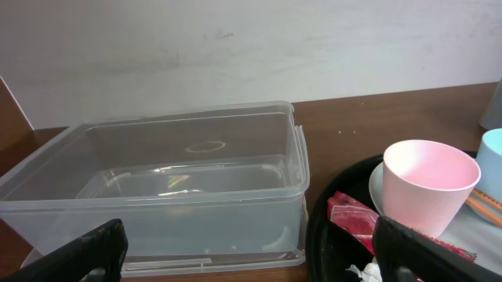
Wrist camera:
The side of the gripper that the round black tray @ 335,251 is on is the right.
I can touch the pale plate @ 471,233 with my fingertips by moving 23 cm right, 13 cm down and 13 cm forward.
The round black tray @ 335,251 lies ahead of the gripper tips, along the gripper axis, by 12 cm.
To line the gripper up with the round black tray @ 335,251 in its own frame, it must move 15 cm down.
